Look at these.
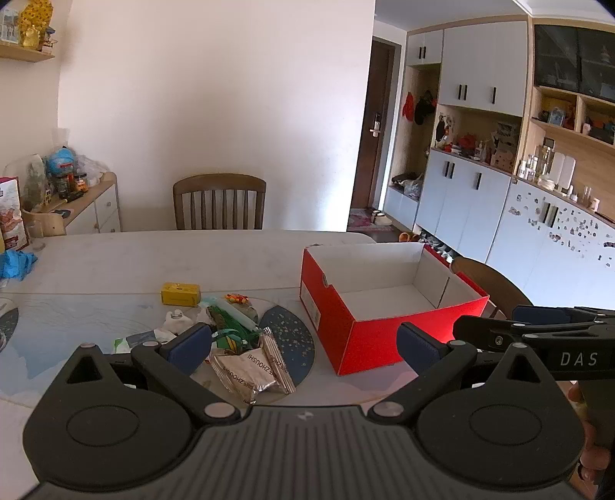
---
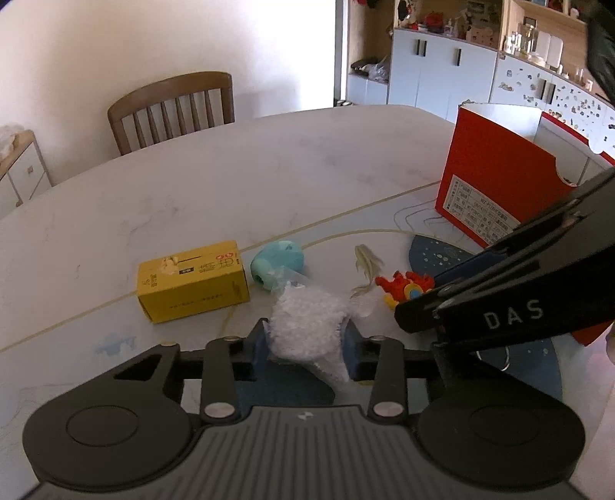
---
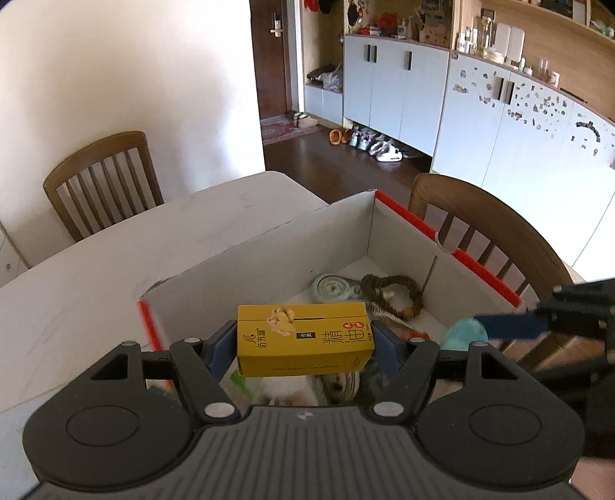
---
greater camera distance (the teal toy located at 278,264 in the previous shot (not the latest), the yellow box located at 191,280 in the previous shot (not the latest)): the teal toy
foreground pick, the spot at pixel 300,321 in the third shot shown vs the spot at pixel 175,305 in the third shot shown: the spot at pixel 300,321 in the third shot shown
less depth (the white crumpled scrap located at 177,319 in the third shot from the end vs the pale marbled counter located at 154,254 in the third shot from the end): the white crumpled scrap
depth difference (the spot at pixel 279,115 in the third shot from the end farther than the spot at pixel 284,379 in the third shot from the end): 0.94 m
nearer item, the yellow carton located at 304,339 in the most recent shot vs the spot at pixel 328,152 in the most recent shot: the yellow carton located at 304,339 in the most recent shot
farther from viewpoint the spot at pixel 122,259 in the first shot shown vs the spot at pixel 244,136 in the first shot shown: the spot at pixel 244,136 in the first shot shown
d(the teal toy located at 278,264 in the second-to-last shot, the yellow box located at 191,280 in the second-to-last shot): 0.06 m
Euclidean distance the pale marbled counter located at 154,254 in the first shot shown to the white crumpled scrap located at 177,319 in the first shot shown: 0.31 m
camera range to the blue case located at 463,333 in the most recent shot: 0.16 m
